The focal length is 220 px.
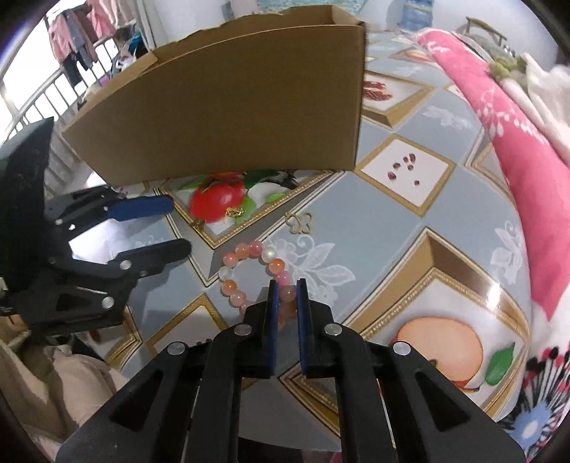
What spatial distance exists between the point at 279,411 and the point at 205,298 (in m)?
0.09

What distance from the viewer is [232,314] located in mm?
125

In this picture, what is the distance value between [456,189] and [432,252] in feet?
0.19

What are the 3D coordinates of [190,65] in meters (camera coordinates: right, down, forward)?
(-0.056, -0.093, 0.083)

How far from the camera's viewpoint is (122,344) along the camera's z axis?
0.12 m

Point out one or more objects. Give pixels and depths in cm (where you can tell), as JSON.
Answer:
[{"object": "pink blanket", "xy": [516, 142]}, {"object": "cardboard box", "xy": [232, 99], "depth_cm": 10.9}]

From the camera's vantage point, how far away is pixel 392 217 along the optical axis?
0.446ft

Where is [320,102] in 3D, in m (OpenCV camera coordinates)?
(0.016, -0.075, 0.108)

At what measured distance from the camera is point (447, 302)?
0.328 feet

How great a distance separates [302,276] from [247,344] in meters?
0.07

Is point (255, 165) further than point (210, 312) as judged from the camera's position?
Yes

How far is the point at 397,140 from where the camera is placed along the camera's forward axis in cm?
16.6

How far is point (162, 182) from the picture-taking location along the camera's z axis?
19.1 cm

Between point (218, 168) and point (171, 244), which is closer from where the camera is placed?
point (171, 244)

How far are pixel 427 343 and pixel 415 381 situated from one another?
0.07 metres

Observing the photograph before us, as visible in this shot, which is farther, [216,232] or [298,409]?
[216,232]

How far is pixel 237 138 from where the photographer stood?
140mm

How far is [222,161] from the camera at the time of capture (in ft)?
0.54
